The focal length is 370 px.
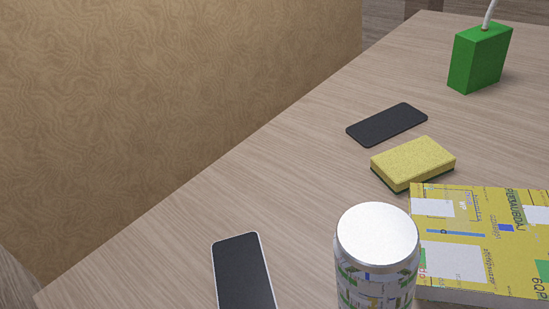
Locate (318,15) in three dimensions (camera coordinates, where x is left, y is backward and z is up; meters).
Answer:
(-0.132, -1.111, 0.421)

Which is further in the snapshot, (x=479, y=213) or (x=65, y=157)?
(x=65, y=157)

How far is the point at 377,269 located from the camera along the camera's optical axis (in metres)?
0.331

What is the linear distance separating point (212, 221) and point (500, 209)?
0.418m

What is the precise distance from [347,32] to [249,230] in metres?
0.914

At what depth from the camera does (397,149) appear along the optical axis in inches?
24.37

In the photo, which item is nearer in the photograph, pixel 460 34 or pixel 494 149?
pixel 494 149

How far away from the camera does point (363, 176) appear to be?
62.2 cm

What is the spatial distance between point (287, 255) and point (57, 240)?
0.532 metres

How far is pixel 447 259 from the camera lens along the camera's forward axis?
1.470 ft

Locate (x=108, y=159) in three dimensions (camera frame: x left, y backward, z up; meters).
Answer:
(0.355, -0.785, -0.010)

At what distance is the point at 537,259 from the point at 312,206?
296 millimetres

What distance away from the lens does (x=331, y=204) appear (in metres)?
0.587

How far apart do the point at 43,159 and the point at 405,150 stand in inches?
25.87

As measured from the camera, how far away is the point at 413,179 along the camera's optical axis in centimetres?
57.3

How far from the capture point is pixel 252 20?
0.934 meters

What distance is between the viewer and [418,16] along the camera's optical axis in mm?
1076

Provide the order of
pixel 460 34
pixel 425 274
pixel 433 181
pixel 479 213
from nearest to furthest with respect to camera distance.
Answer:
pixel 425 274, pixel 479 213, pixel 433 181, pixel 460 34

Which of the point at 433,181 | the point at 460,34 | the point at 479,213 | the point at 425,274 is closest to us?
the point at 425,274

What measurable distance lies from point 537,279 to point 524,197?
0.128 metres

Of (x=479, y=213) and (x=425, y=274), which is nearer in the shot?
(x=425, y=274)

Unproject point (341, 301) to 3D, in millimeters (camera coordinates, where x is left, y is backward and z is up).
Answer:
(-75, -413, -165)

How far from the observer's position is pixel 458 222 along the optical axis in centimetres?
48.5
